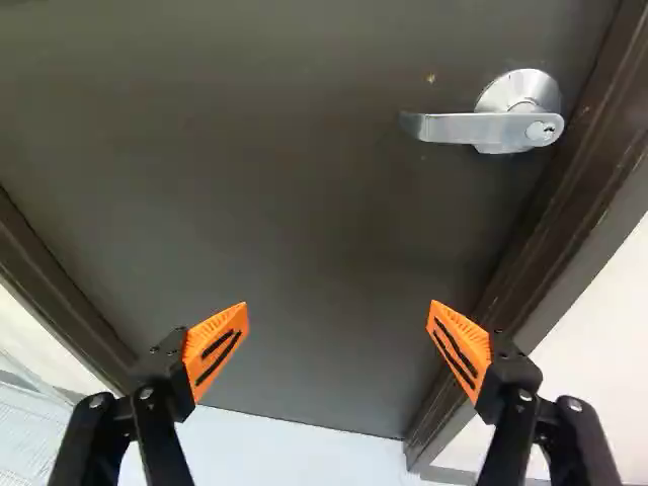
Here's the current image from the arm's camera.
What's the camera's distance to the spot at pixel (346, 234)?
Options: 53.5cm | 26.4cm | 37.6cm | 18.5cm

37.6cm

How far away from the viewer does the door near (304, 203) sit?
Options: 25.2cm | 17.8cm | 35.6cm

35.6cm

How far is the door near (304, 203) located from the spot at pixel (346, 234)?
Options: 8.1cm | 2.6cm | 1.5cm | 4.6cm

8.1cm

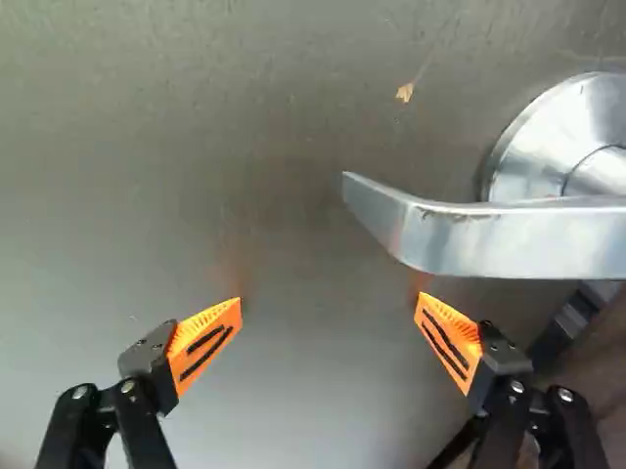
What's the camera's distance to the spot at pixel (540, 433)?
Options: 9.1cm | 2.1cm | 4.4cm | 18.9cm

9.1cm

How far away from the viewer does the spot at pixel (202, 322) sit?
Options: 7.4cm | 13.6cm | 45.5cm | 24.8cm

13.6cm

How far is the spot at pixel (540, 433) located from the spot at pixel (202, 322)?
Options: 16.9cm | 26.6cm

16.9cm

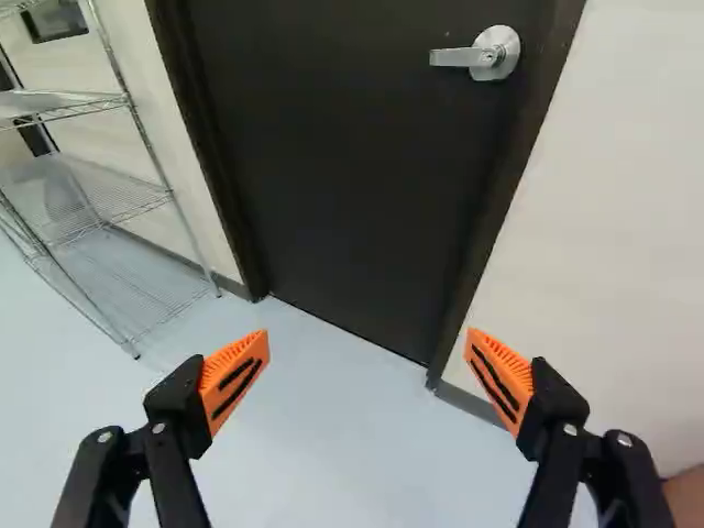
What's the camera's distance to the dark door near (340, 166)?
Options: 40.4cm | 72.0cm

72.0cm

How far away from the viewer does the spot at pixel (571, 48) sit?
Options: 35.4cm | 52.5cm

35.4cm

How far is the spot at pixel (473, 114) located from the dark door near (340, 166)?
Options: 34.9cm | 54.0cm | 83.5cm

34.9cm

